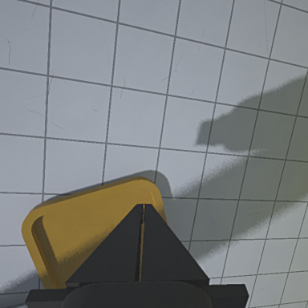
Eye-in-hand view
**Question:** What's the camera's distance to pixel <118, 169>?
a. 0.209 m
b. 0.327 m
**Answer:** a. 0.209 m

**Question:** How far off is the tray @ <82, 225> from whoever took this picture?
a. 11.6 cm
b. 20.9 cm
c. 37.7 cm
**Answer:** b. 20.9 cm

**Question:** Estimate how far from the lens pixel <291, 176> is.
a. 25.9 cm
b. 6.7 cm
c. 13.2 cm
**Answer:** a. 25.9 cm

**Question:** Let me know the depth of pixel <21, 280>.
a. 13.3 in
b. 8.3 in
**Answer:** b. 8.3 in

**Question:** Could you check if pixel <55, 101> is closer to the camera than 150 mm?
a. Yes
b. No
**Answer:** b. No

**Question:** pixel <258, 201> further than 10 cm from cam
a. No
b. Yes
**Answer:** b. Yes

